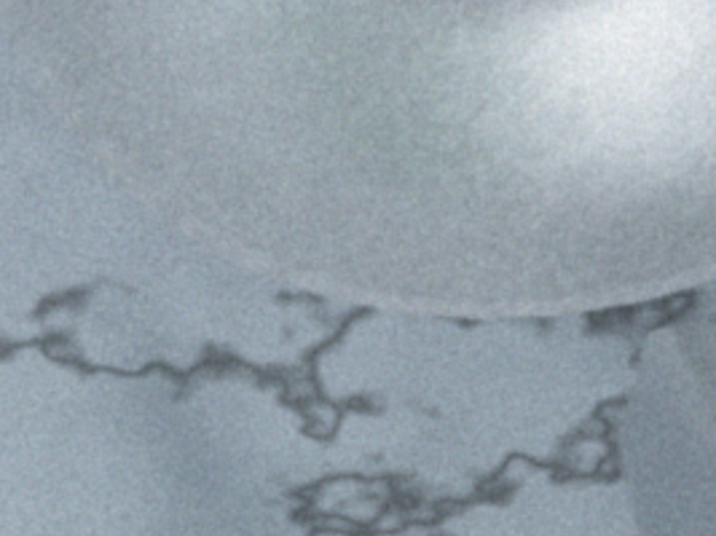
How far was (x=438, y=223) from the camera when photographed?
21.2 centimetres

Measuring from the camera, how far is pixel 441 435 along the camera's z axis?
0.939ft

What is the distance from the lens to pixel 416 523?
0.302 meters

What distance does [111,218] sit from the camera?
247 mm

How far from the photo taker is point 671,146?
8.44 inches

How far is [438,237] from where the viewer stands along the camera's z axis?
212 millimetres
